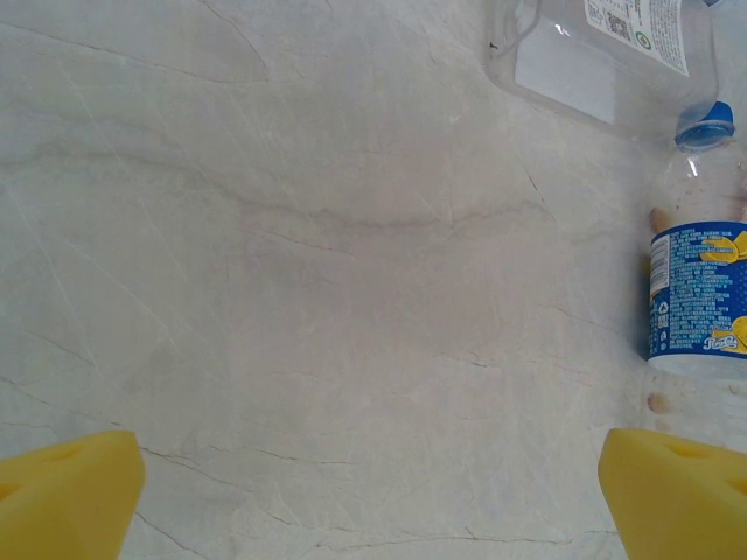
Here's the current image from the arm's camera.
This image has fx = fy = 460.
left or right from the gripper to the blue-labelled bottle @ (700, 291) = right
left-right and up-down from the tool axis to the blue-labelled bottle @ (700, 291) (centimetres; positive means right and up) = 18, -4
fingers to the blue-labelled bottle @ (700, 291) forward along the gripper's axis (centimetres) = 15
